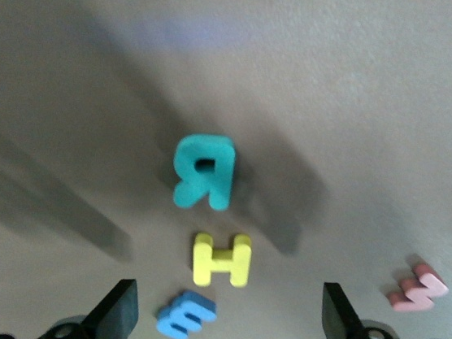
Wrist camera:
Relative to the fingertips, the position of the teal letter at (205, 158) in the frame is higher.
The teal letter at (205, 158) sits 8 centimeters from the gripper's fingertips.
